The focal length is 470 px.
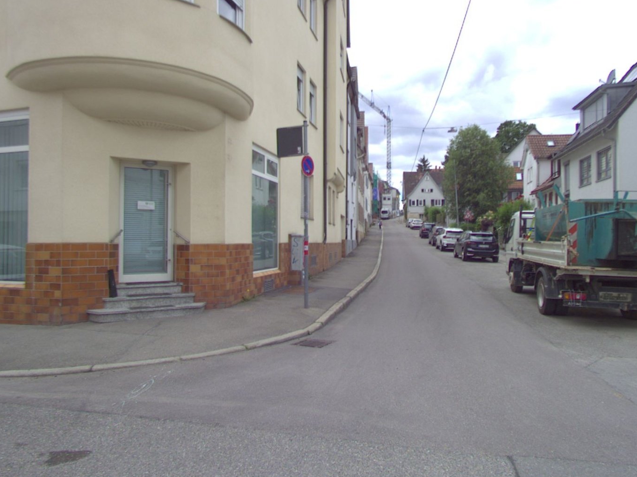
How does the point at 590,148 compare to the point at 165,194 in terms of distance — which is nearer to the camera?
the point at 165,194

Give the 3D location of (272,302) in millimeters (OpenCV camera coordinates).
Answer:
(-965, 1305, 9898)

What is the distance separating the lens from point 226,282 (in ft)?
29.8

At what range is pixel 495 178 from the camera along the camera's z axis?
148ft

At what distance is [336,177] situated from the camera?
19.0m

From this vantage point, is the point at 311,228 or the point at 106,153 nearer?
the point at 106,153

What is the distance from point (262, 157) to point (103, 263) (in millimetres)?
4593

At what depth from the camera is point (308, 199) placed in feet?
50.9

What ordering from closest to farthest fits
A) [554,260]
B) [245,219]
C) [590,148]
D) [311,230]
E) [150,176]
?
[554,260]
[150,176]
[245,219]
[311,230]
[590,148]

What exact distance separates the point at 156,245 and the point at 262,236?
3.76 meters

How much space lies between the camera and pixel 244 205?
390 inches

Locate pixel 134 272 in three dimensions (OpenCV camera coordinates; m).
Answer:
(-3.33, 0.60, 8.59)

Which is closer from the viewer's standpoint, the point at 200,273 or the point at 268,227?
the point at 200,273

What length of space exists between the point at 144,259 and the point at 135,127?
2325mm

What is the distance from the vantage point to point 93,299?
7.82m

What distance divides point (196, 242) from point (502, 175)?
4297cm

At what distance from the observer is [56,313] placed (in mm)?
7571

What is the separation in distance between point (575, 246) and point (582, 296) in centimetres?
84

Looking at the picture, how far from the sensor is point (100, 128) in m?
7.91

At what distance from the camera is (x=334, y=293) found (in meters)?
11.7

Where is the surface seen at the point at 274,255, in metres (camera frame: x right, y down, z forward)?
(-1.15, 0.41, 12.17)

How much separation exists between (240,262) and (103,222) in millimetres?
2737

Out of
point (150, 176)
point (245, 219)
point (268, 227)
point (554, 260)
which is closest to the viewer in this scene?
point (554, 260)
